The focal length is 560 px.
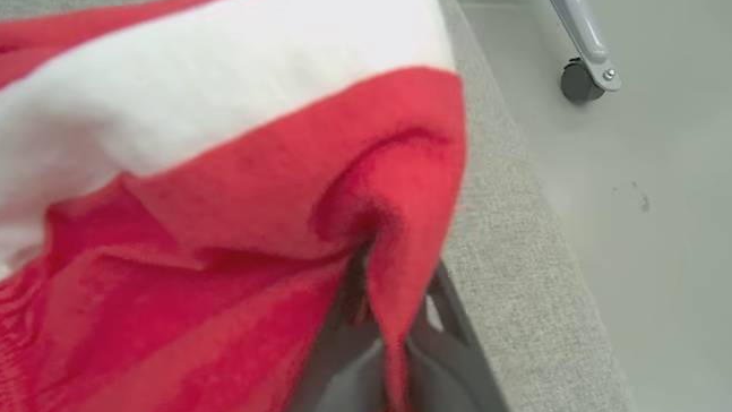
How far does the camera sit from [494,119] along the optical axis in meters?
0.24

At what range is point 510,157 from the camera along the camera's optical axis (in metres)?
0.23

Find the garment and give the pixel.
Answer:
[104, 316]

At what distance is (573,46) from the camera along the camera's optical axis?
879mm

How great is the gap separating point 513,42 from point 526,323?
74.1cm

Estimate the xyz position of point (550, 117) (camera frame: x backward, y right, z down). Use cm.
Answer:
(-78.5, 26.0, -12.5)

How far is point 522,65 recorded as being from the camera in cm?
83.4

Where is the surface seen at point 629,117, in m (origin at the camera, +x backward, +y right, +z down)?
(-0.826, 0.394, -0.132)

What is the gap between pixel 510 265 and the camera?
0.658 ft

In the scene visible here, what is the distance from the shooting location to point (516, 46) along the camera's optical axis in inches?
33.46

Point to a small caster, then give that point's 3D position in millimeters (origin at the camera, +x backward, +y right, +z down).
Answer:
(579, 85), at (-792, 305, -172)

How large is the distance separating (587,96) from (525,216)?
652 millimetres

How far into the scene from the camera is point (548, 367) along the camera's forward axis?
0.18 m

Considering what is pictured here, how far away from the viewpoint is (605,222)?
689 mm
